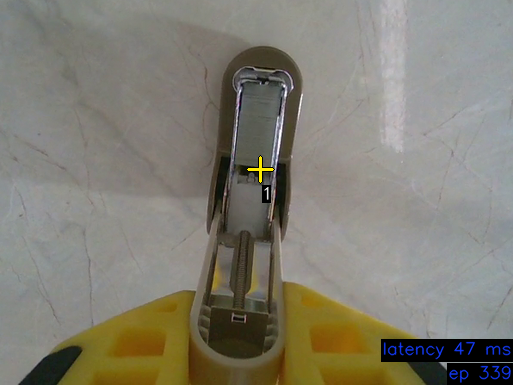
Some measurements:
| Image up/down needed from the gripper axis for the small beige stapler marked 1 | up |
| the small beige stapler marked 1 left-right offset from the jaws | right by 0.3 in |
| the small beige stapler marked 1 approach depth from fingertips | 1.3 in |
